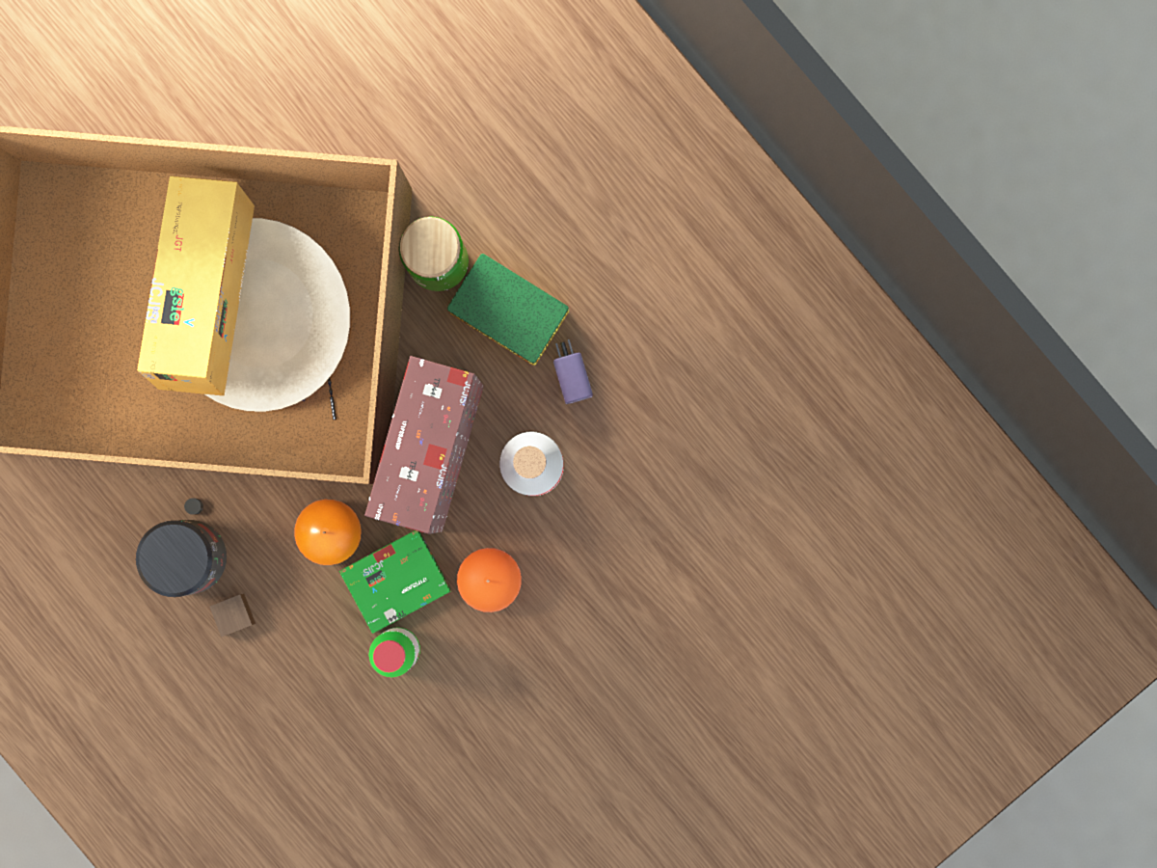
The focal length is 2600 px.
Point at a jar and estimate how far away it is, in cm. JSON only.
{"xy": [434, 254], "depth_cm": 247.1}
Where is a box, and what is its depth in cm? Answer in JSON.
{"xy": [425, 447], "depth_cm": 237.6}
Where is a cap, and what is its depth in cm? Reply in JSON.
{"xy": [194, 506], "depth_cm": 259.3}
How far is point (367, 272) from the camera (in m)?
2.614
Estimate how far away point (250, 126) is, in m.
2.621
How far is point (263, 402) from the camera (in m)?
2.580
